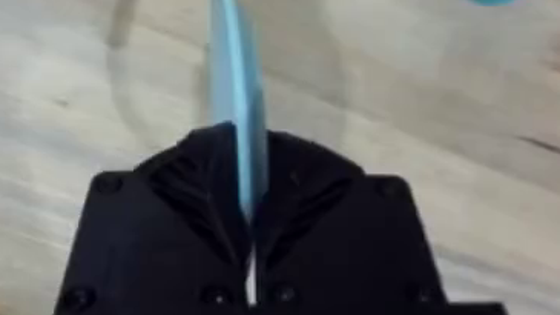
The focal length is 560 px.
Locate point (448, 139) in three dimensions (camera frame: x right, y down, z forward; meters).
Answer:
(0.135, -0.016, 0.462)

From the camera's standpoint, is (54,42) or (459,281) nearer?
(54,42)

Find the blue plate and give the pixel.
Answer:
(237, 86)

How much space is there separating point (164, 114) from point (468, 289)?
30.6cm

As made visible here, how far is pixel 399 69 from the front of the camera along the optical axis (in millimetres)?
435

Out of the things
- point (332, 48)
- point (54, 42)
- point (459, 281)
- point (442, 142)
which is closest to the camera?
point (54, 42)

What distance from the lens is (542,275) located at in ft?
1.72

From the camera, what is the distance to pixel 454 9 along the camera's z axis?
0.43 m

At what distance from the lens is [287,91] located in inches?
16.79

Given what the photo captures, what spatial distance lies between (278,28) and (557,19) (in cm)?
21.9

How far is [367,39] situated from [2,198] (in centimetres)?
30.2

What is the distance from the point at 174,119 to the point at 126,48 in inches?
2.50

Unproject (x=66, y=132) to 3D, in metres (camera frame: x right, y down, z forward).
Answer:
(-0.159, -0.018, 0.409)

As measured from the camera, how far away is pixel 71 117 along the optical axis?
406 millimetres

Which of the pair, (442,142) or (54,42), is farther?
(442,142)

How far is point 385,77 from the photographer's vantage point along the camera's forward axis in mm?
436

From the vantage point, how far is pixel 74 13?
0.38 meters

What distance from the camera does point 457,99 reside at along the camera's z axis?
45.1cm
